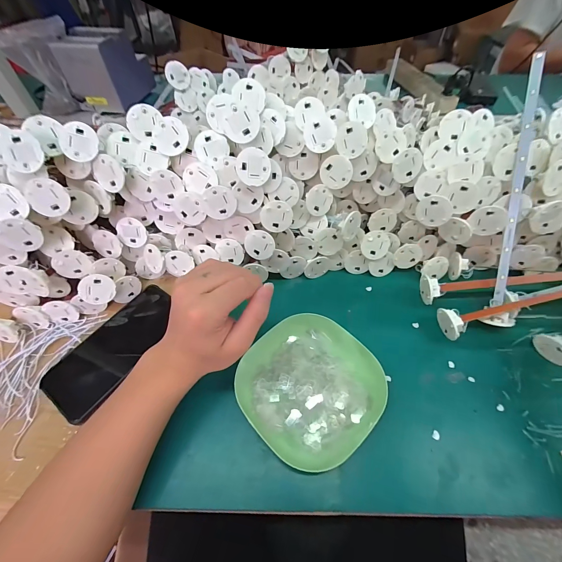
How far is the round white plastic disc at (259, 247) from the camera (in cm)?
35.8
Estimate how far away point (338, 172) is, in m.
0.343
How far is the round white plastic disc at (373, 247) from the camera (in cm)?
38.2
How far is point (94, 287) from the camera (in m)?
0.340
